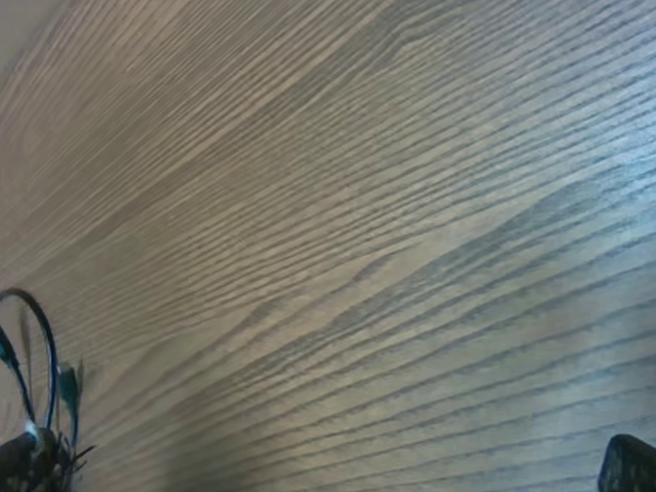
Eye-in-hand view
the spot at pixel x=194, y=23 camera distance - 0.309 m
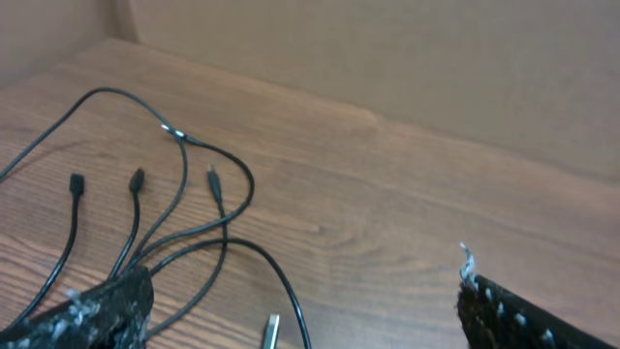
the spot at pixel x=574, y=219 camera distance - 0.405 m
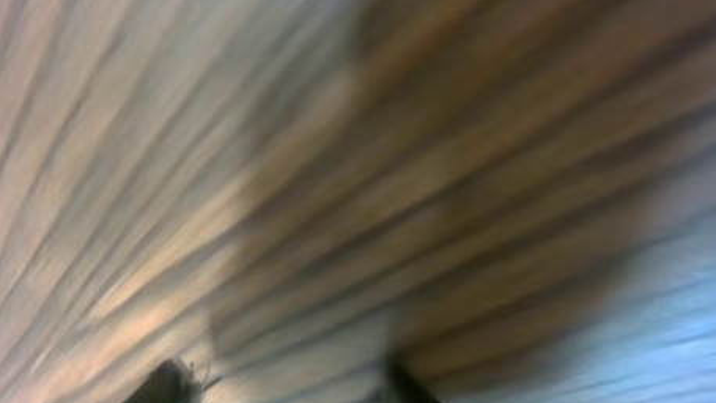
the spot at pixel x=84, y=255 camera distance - 0.108 m
